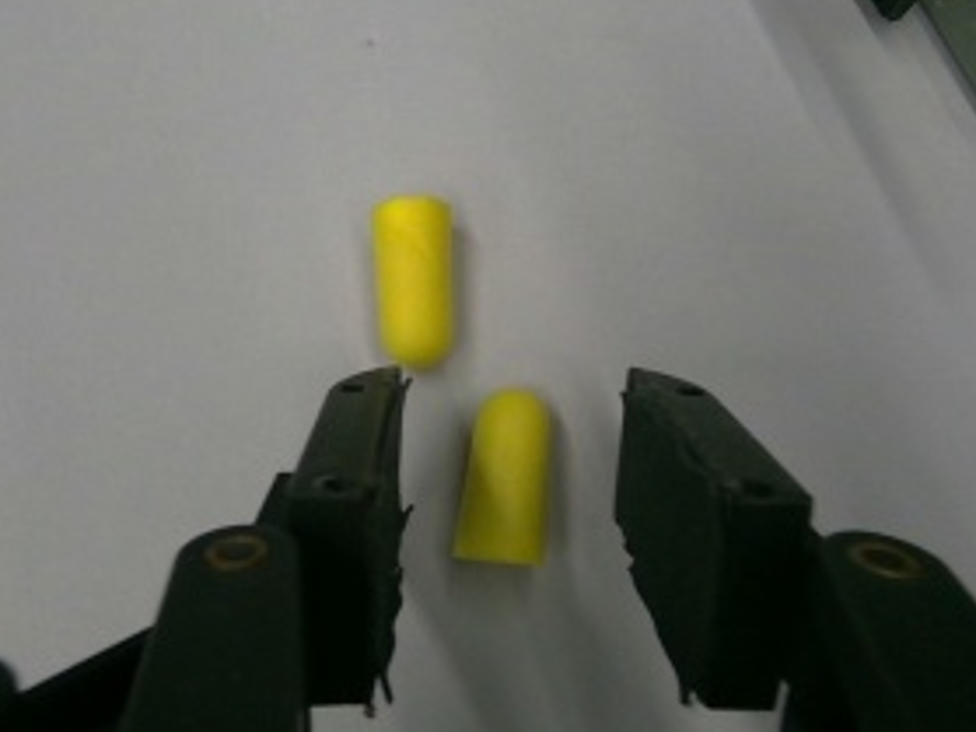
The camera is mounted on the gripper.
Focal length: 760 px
Prompt: Please tell me how long the small yellow foam plug located at (501, 516) is.
Response: roughly 2.3 centimetres

Prompt: Let's figure out how wide the small yellow foam plug located at (501, 516) is.
Response: roughly 1.1 centimetres

